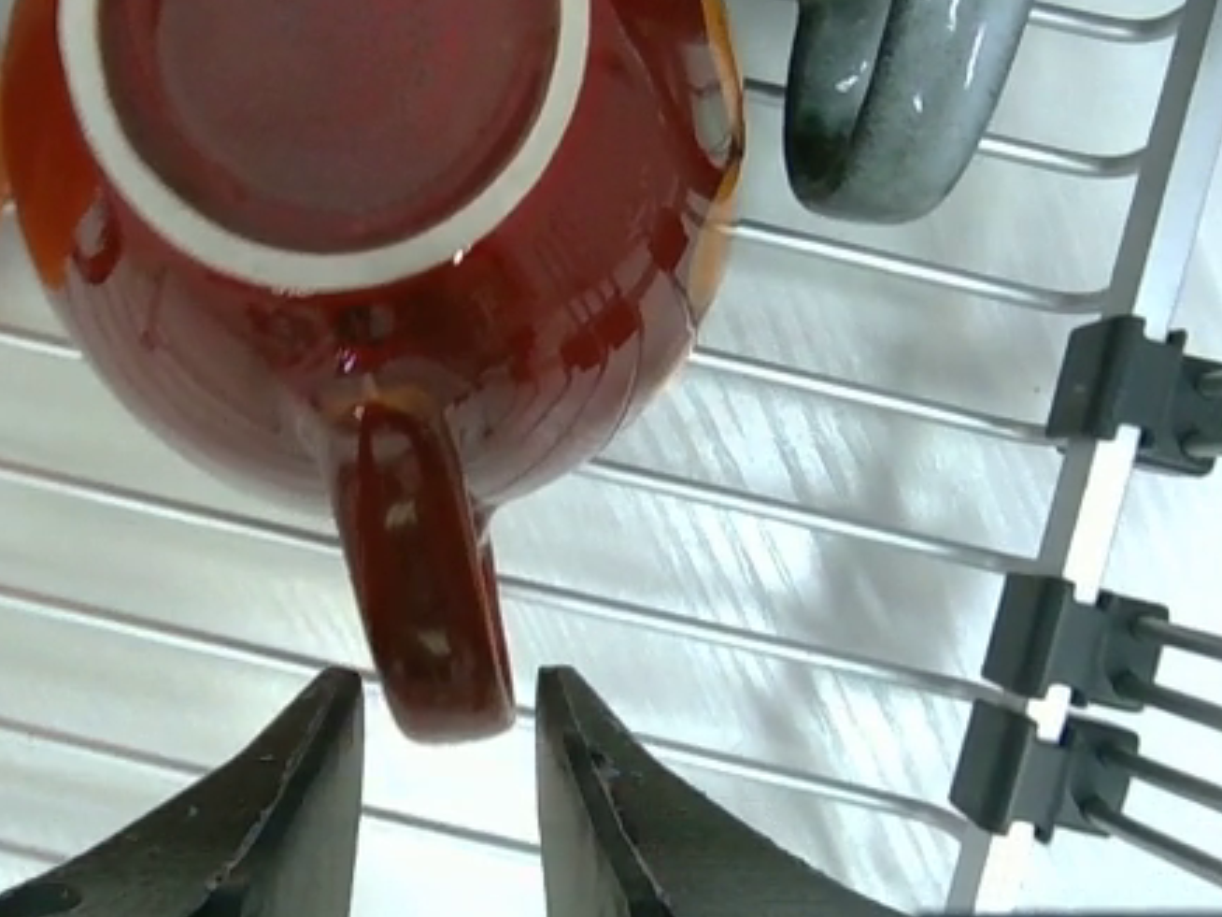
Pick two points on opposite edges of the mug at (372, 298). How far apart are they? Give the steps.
Physical size ≈ 8.8 cm
Endpoints: (54, 298), (710, 298)
Apparent size = 710 − 54 = 656 px
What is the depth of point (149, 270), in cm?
12.6
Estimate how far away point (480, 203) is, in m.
0.116
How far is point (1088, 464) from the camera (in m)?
0.174
